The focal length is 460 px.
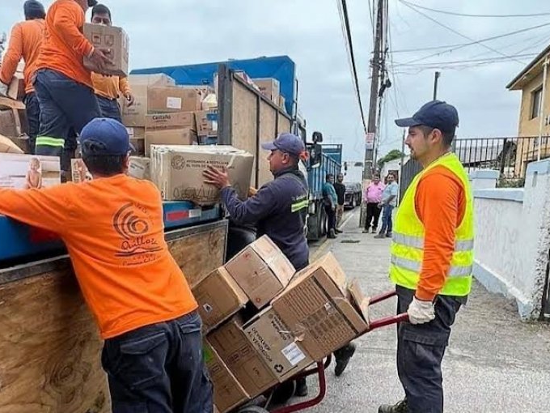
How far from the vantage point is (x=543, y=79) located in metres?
18.6

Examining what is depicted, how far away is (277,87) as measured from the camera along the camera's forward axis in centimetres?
632

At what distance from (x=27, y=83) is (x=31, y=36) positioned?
1.48 ft

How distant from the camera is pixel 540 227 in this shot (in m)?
5.04

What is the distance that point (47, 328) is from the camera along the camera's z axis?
1.60 metres

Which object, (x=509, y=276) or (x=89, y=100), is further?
(x=509, y=276)

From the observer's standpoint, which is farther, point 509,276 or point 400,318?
point 509,276

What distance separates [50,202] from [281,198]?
1.89m

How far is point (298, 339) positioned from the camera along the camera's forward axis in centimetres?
244

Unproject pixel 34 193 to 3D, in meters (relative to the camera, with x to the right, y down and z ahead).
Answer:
(-0.85, -0.05, 1.56)

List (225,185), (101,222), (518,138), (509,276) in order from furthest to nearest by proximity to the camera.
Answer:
(518,138), (509,276), (225,185), (101,222)

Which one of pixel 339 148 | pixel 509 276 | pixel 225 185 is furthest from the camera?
pixel 339 148

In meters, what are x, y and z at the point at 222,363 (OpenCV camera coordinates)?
(-0.30, 0.89, 2.59)

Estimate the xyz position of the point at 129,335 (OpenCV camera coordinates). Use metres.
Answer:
(-0.56, 0.50, 1.73)

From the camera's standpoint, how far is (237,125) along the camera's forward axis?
3918 millimetres

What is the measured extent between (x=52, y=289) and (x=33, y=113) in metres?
2.28

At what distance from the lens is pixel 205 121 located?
156 inches

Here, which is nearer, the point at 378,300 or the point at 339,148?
the point at 378,300

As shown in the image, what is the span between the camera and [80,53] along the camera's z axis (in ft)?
9.75

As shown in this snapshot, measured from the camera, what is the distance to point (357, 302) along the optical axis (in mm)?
2569

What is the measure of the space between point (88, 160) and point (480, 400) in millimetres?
3191

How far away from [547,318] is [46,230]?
17.1ft

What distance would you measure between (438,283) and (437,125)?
0.87 metres
